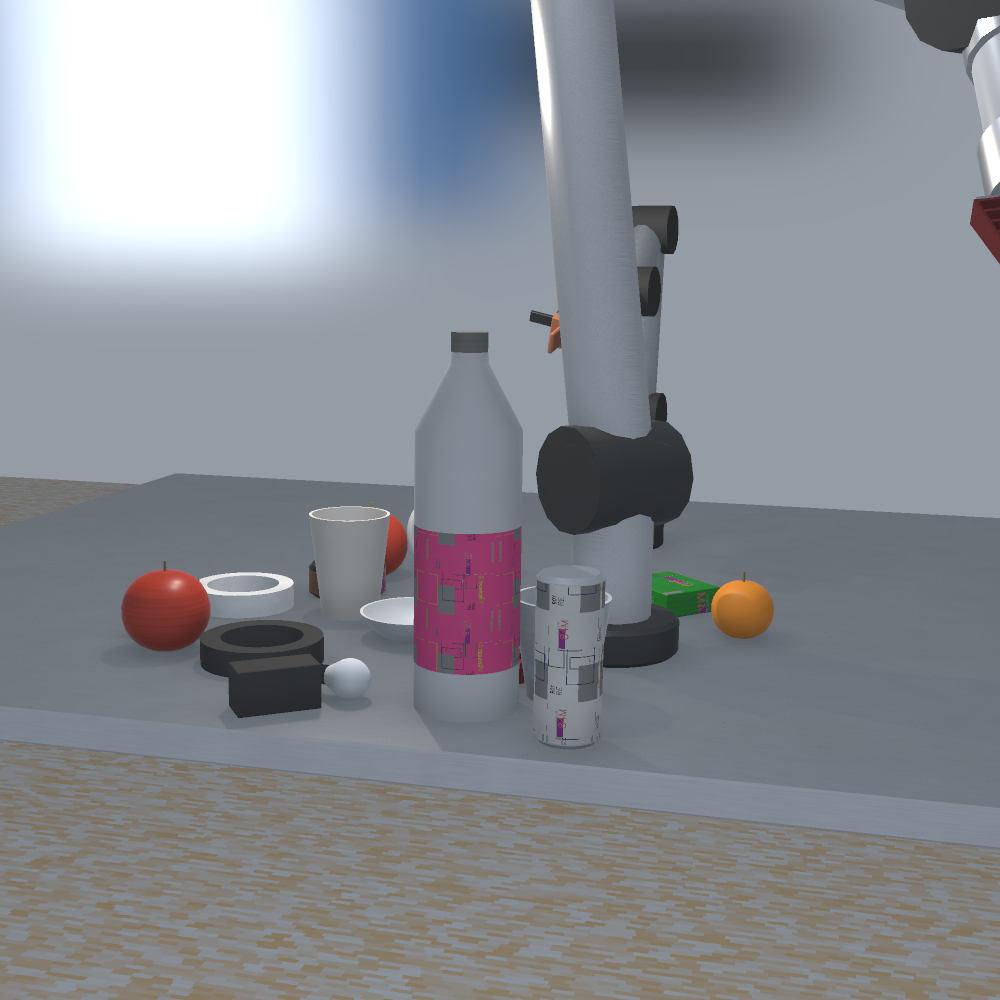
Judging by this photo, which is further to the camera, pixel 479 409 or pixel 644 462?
pixel 644 462

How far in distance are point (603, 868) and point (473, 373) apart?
1552mm

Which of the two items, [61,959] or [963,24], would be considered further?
[61,959]

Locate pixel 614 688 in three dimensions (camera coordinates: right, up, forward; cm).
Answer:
(10.0, -16.5, 118.7)

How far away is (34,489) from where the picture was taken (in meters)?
6.23

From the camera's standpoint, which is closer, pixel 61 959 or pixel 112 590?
pixel 112 590

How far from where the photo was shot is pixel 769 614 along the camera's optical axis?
1331 millimetres

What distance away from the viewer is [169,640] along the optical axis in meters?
1.25

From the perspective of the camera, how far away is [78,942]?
212.7 centimetres

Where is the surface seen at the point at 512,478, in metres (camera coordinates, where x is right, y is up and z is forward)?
(0.010, 0.017, 1.078)

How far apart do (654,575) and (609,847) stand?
3.744 feet

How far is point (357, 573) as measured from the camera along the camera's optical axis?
4.540ft

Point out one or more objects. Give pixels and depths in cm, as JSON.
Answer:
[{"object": "cup", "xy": [349, 558], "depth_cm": 137.7}, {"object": "box", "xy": [274, 685], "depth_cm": 110.4}]

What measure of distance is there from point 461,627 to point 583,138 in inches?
18.51

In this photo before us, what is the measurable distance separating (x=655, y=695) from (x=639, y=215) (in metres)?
0.77

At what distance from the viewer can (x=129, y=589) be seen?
126.2cm

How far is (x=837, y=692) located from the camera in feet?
3.89

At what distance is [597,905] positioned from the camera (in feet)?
7.46
